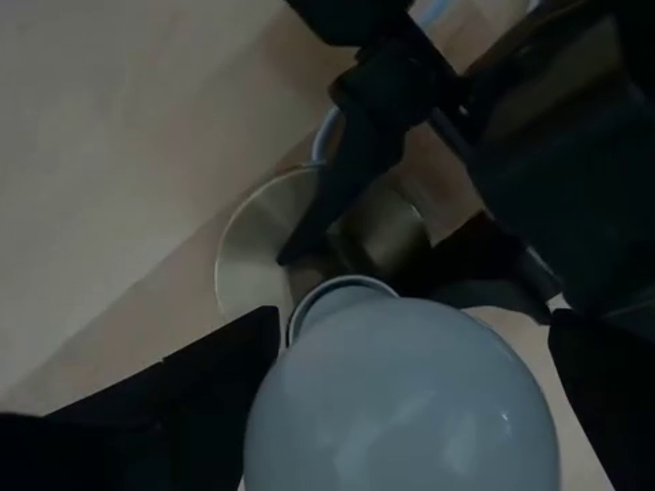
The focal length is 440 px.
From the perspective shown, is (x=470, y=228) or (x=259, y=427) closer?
(x=259, y=427)

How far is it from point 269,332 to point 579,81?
8.3 centimetres

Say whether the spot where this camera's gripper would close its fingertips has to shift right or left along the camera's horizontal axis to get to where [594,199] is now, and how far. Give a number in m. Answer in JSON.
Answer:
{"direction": "right", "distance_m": 0.029}

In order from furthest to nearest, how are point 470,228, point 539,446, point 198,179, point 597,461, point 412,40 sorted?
1. point 597,461
2. point 198,179
3. point 470,228
4. point 412,40
5. point 539,446

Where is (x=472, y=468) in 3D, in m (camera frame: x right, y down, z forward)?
(0.023, 0.035, 0.066)

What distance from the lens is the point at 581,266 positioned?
0.086 m

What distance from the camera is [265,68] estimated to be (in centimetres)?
20.2

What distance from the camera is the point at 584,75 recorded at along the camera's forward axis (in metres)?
0.076

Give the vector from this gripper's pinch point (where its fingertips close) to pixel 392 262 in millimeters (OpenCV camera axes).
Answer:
(10, -11, 93)

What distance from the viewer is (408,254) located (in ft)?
0.663

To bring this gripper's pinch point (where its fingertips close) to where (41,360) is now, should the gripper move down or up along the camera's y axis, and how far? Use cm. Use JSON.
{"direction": "down", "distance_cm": 3.4}

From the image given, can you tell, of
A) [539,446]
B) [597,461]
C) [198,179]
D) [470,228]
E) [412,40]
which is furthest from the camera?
[597,461]

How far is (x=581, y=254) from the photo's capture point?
0.085m

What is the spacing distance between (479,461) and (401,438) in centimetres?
1.3

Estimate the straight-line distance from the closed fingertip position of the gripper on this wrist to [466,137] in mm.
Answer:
68

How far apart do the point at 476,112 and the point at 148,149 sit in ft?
0.472

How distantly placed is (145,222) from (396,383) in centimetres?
17.0

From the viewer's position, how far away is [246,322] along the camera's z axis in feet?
0.326

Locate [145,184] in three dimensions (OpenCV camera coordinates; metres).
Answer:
(-0.081, -0.027, 0.206)

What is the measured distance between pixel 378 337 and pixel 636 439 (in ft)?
0.156

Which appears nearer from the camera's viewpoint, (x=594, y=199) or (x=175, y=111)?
(x=594, y=199)

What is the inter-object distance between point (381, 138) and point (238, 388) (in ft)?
0.284

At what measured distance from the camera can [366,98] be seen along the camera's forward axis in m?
0.136

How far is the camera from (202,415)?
0.251 ft

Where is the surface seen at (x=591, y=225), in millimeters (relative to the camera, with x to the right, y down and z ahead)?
(51, -4, 81)

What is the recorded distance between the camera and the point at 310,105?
20.8cm

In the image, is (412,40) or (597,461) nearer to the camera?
(412,40)
